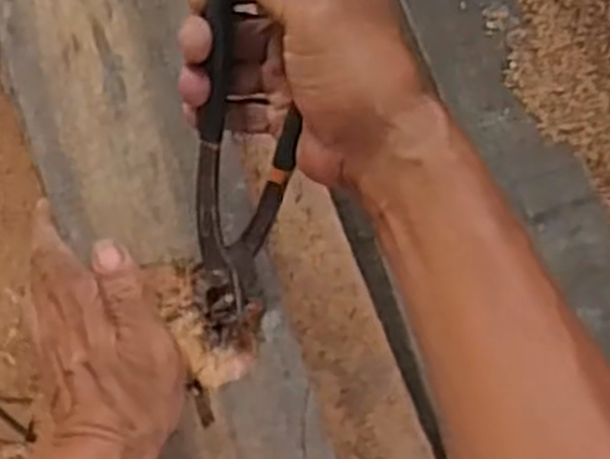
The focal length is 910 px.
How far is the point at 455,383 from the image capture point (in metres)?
0.375

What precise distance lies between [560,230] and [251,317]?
36.6cm

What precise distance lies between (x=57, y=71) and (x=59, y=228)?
3.54 inches

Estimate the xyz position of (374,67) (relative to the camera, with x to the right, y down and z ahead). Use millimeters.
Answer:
(28, -66, 375)

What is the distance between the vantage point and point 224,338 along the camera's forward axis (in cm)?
53.4

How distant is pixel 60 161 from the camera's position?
1.676ft

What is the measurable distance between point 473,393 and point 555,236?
0.450 meters

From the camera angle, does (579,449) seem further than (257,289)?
No

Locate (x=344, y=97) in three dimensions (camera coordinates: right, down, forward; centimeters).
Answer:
(1.6, -5.5, 38.0)

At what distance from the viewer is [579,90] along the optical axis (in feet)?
2.782

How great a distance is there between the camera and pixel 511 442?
1.170 feet

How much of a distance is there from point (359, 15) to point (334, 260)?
25.6cm

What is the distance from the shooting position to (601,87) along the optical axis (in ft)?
2.795

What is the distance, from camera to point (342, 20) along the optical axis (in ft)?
1.237

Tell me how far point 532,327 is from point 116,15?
0.963 ft

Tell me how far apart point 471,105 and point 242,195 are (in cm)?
33.9

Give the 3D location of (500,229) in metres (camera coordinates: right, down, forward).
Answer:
(0.077, -0.001, 0.377)

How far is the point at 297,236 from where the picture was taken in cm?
60.9

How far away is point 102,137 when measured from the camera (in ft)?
1.682
